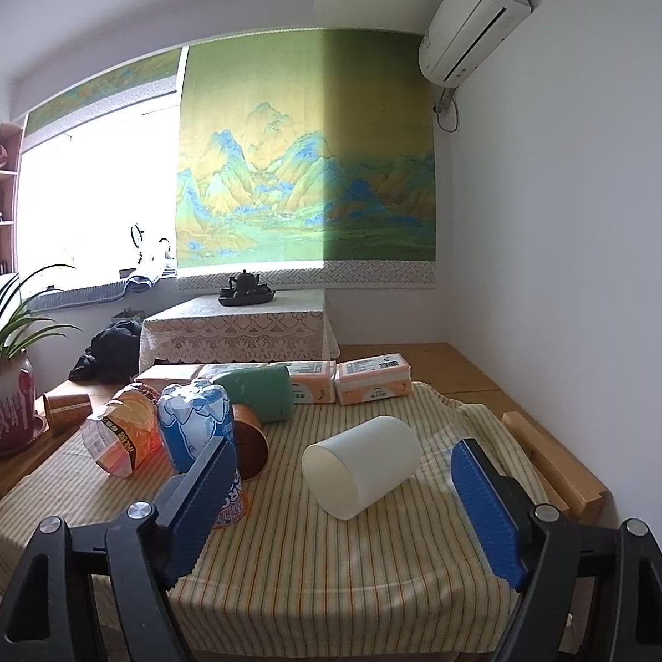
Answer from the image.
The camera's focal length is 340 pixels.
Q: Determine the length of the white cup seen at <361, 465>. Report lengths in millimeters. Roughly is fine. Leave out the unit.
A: 115
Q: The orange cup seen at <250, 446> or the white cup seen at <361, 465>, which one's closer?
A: white cup
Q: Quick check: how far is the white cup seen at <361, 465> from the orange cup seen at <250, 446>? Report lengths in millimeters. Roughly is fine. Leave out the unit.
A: 136
